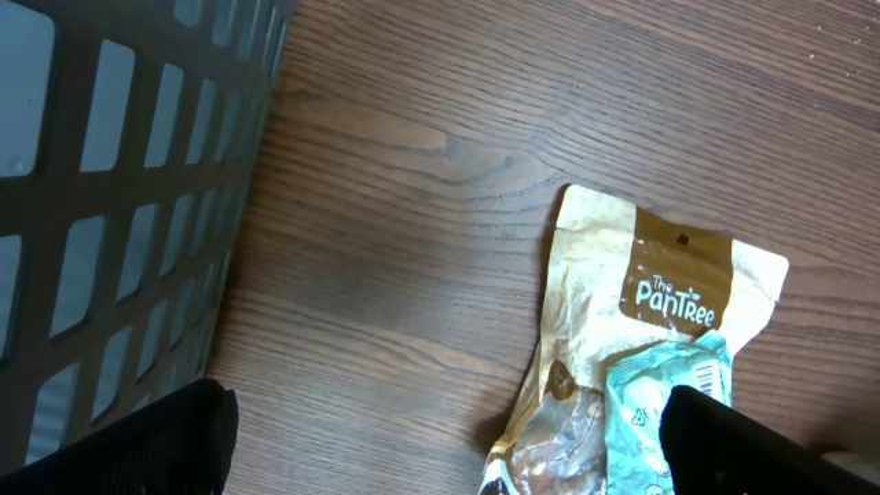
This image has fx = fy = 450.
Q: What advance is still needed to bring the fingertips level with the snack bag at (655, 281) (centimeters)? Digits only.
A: 14.6
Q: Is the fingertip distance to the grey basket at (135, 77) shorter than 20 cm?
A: Yes.
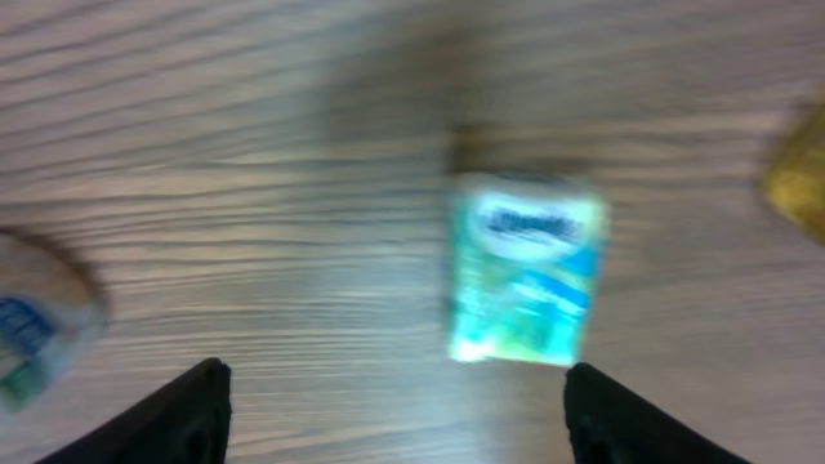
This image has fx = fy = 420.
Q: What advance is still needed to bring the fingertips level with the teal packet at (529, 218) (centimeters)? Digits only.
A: 5.4
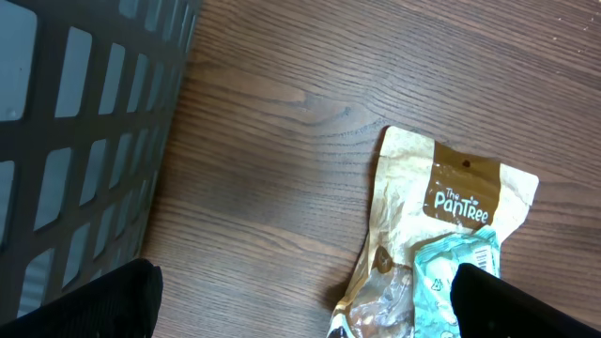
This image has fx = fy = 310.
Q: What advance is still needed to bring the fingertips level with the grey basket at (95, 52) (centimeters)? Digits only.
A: 4.7
